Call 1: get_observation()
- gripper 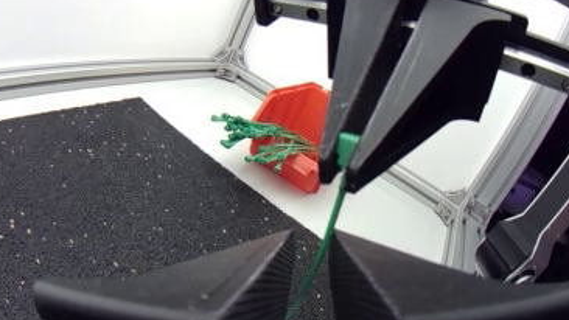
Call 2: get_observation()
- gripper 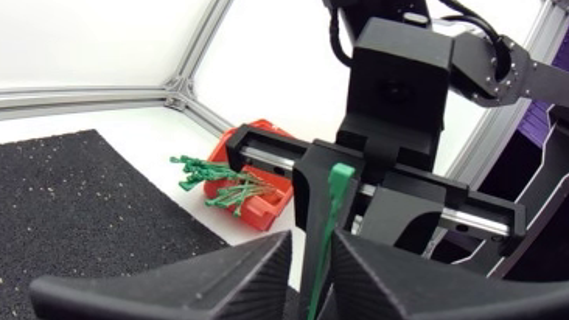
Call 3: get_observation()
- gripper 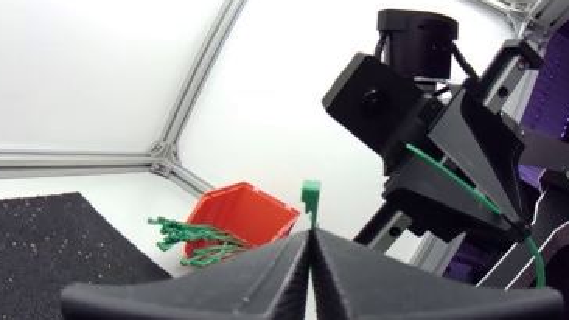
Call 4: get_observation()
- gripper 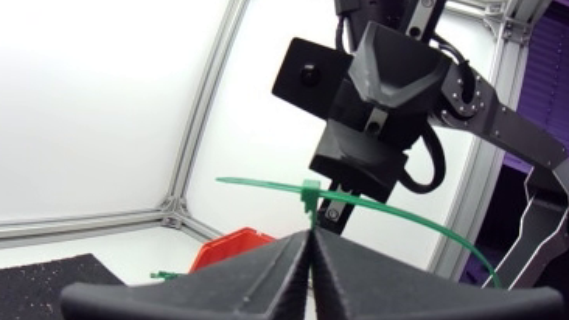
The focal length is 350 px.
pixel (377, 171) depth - 18 cm
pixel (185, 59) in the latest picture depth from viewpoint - 88 cm
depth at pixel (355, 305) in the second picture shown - 7 cm
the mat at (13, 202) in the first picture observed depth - 29 cm
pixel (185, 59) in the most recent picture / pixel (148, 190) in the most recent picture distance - 36 cm
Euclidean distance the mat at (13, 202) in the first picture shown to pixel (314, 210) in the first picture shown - 42 cm
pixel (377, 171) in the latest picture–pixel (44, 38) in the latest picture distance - 64 cm
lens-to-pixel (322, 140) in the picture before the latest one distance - 83 cm
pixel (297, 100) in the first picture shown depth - 68 cm
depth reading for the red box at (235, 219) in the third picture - 75 cm
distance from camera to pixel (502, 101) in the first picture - 64 cm
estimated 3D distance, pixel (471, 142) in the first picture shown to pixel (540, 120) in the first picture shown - 17 cm
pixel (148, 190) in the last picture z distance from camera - 91 cm
